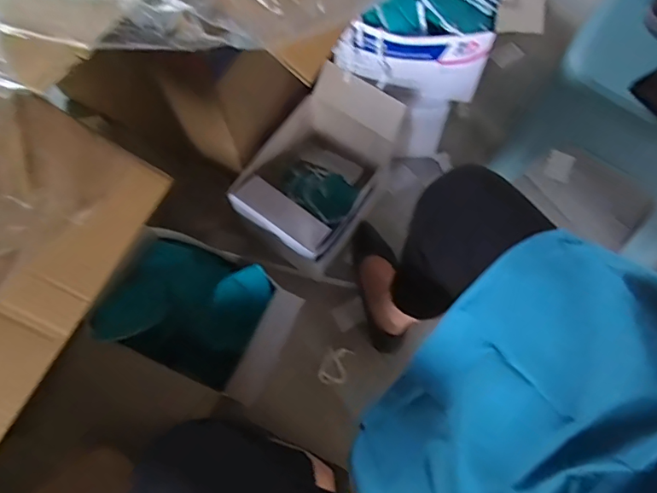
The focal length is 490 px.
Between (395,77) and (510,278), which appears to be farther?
(395,77)

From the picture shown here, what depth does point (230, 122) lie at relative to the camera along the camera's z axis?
847mm

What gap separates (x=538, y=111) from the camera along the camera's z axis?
3.931 ft

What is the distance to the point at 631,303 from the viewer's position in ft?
1.384

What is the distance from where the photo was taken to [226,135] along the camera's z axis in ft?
2.887

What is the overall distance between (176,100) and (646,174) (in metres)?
0.817

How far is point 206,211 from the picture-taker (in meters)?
1.120

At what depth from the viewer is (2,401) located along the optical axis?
45.7 centimetres

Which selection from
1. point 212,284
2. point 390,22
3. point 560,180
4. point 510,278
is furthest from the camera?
point 560,180

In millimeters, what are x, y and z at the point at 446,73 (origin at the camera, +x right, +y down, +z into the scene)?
(210, -307, 867)

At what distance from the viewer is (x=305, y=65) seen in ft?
1.985

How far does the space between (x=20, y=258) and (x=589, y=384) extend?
53.4 centimetres

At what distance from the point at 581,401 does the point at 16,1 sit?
2.168 ft

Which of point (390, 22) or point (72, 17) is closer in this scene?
point (72, 17)

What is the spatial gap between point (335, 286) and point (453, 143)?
17.48 inches

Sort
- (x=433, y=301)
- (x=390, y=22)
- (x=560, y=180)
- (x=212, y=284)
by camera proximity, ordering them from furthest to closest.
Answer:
(x=560, y=180)
(x=212, y=284)
(x=390, y=22)
(x=433, y=301)

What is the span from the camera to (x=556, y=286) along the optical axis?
0.454 meters

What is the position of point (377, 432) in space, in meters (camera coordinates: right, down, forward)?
(0.052, 0.198, 0.520)

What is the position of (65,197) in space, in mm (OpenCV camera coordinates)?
(-263, -49, 488)

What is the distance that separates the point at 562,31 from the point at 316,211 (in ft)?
2.644

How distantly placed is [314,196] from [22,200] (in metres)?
0.625

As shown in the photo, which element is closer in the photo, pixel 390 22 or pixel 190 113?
pixel 390 22

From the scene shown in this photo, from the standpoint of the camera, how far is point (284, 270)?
1005 mm
